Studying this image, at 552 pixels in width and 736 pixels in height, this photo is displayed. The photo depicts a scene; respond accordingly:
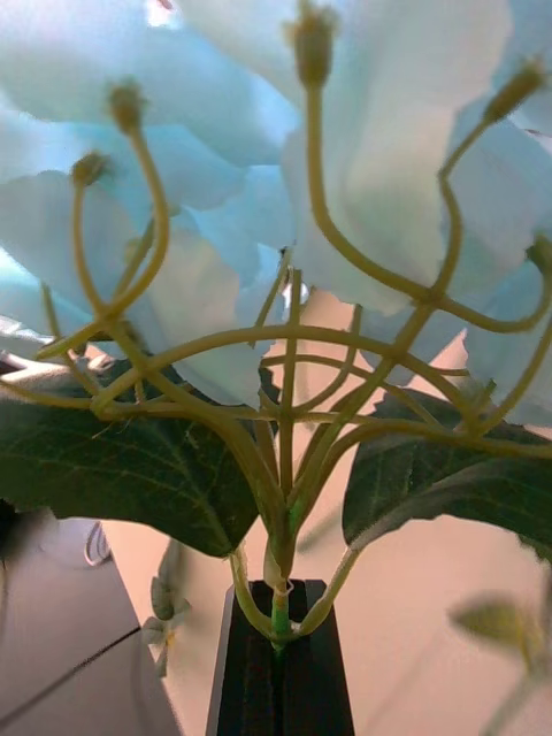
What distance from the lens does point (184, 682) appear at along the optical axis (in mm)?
456

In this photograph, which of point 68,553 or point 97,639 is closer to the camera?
point 97,639

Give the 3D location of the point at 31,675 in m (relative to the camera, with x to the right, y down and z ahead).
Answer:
(-0.917, 1.178, 1.719)

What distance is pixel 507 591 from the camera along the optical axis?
0.325 meters

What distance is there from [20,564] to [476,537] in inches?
91.84

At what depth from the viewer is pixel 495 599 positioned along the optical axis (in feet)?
1.075

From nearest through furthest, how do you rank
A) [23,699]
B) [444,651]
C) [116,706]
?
1. [444,651]
2. [116,706]
3. [23,699]

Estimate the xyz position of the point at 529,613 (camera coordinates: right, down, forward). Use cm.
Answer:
(18.1, 17.1, 31.2)

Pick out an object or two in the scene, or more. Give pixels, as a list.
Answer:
- pale bloom (345, 173)

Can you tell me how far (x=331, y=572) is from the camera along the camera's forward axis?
41.2cm

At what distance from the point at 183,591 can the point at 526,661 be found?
13.52 inches

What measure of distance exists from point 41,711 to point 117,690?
410 millimetres

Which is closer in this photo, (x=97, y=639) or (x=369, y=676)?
(x=369, y=676)

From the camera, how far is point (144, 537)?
58.3cm

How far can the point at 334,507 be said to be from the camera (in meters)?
0.438

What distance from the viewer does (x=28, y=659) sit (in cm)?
177.5

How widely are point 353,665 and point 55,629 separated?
182.7cm

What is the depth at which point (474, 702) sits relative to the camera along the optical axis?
31.1 cm
